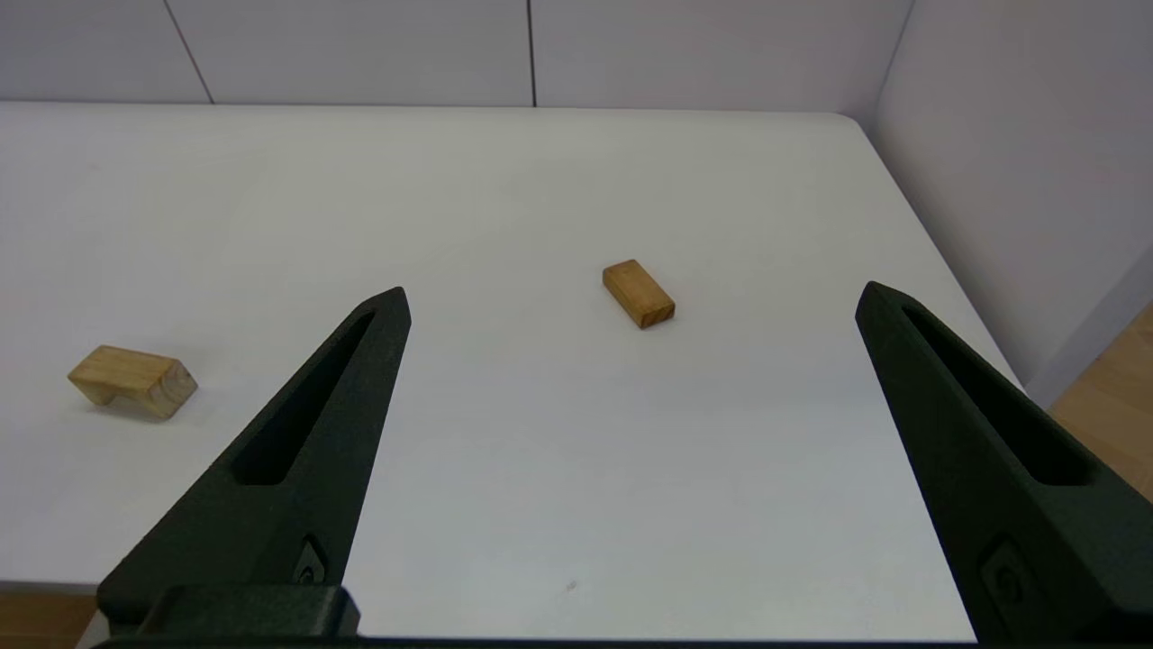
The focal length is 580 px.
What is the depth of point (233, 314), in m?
0.442
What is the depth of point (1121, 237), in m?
0.337
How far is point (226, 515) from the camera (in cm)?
7.0
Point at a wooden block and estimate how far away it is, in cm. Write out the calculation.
Pixel: (141, 377)
Endpoints: (128, 400), (139, 351)
Span in pixels = sqrt((139 - 128)^2 + (400 - 351)^2) = 50 px
True span: about 3.3 cm
Depth = focal length * true span / span in pixels = 580 * 3.3 / 50 = 38.3 cm
